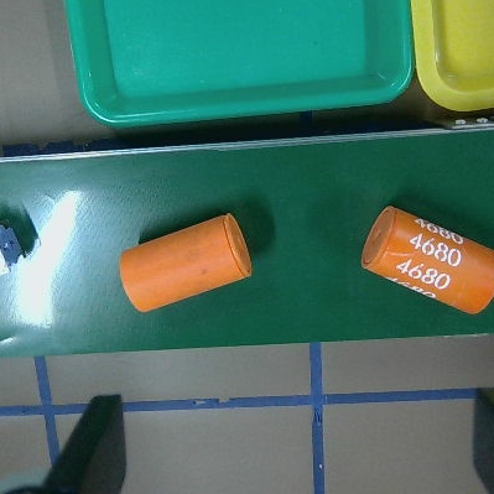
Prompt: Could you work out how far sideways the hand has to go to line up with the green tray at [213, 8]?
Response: left 0.043 m

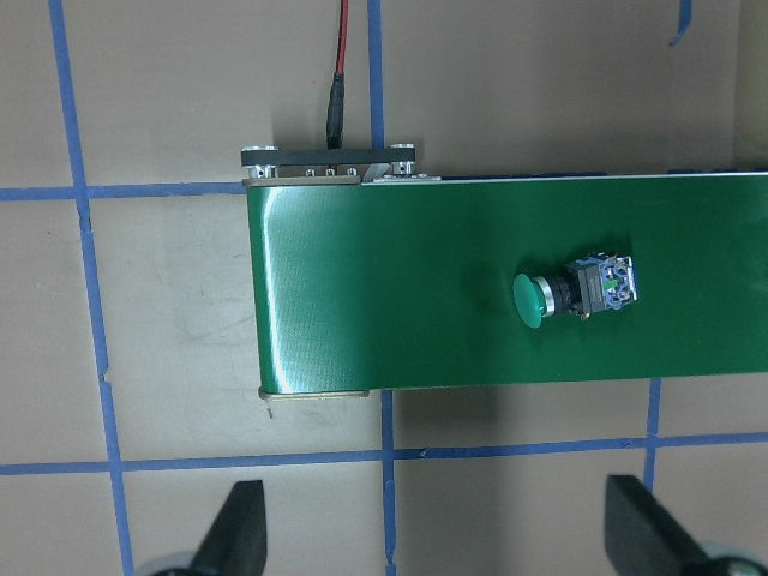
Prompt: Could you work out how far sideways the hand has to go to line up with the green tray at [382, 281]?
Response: left 0.018 m

